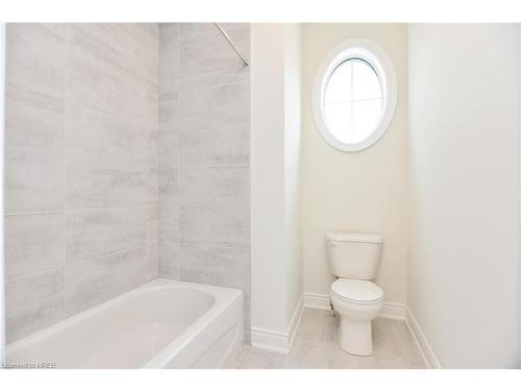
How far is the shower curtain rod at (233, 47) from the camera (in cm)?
156.0
